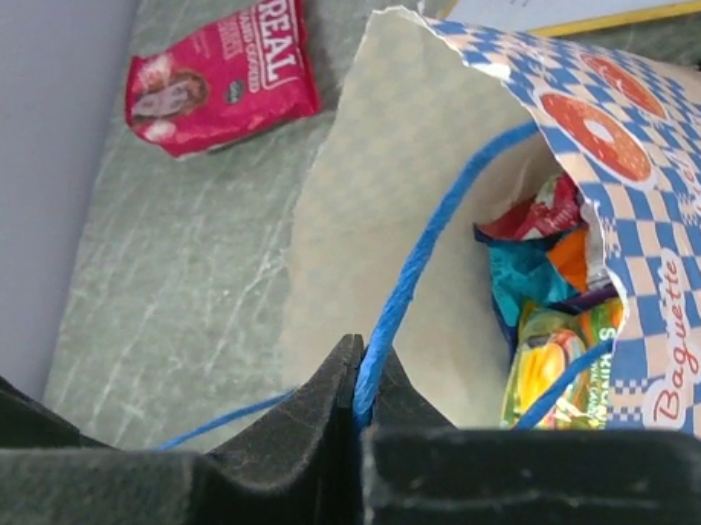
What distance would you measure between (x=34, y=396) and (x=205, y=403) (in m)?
0.35

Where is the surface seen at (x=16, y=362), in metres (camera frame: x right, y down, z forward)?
(-0.459, 0.138, 0.849)

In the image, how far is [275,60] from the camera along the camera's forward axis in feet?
2.19

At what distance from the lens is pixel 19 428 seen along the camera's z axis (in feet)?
1.02

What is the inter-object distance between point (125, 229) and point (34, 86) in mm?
236

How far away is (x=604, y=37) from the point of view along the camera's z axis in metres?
0.51

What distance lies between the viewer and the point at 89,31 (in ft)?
2.96

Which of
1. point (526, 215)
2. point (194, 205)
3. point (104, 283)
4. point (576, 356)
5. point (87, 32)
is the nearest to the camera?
point (576, 356)

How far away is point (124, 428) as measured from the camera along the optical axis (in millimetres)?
747

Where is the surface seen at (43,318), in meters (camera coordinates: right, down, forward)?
(-0.435, 0.080, 0.876)

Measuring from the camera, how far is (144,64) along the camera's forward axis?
0.77 m

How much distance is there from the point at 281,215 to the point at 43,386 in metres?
0.48

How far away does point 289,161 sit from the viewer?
0.68 metres

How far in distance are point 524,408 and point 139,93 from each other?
0.60 metres

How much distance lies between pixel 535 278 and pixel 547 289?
0.036 feet

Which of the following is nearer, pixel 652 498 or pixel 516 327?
pixel 652 498

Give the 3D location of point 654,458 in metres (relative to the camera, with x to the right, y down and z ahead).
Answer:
(0.023, 0.015, 0.044)

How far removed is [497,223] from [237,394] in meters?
0.37

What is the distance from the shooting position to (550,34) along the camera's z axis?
383 millimetres

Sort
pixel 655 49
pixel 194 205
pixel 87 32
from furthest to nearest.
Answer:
pixel 87 32
pixel 194 205
pixel 655 49

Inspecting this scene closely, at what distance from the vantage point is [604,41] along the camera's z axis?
0.50 metres

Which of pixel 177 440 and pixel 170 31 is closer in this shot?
pixel 177 440

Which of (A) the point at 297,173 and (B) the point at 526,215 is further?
(A) the point at 297,173
